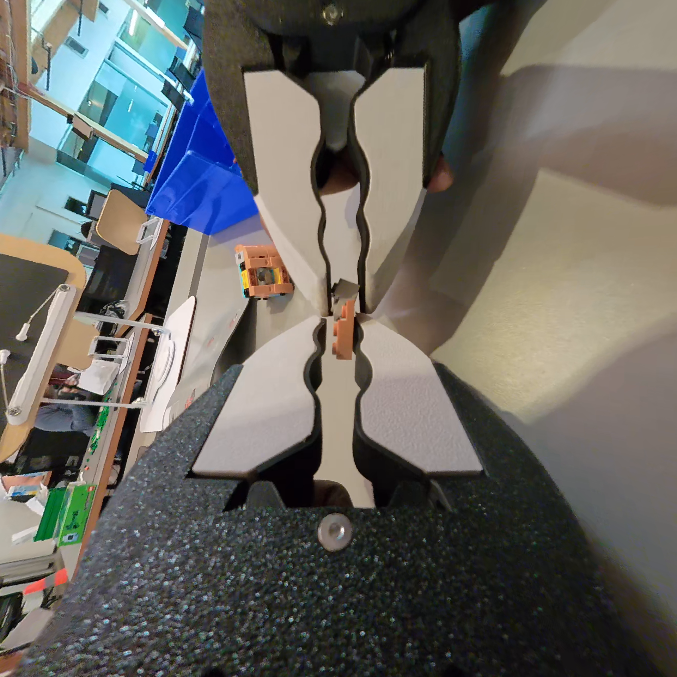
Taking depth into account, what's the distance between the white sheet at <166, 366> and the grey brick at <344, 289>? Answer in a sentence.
Measured in 3D, the distance from the white sheet at <166, 366> to the grey brick at <344, 289> is 463 mm.
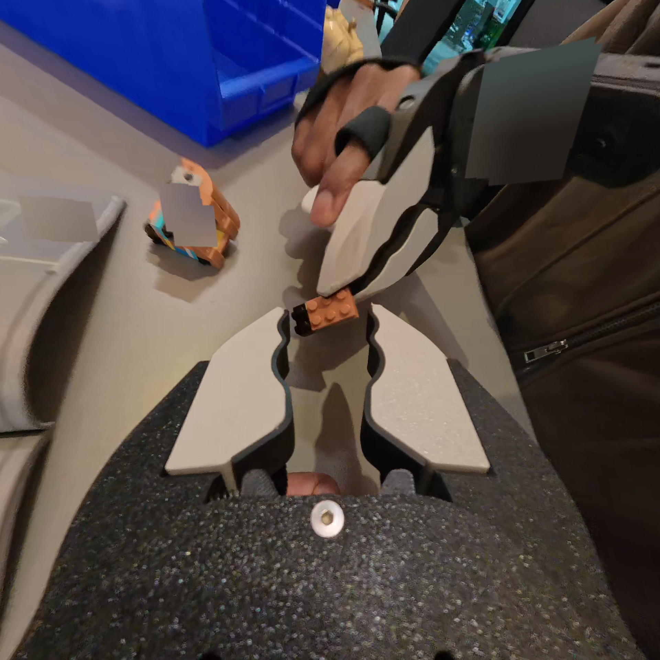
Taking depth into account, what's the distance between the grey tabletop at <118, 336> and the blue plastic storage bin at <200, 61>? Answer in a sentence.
Measured in 3D, the distance from the grey tabletop at <118, 336> to the blue plastic storage bin at <200, 61> is 205 mm.
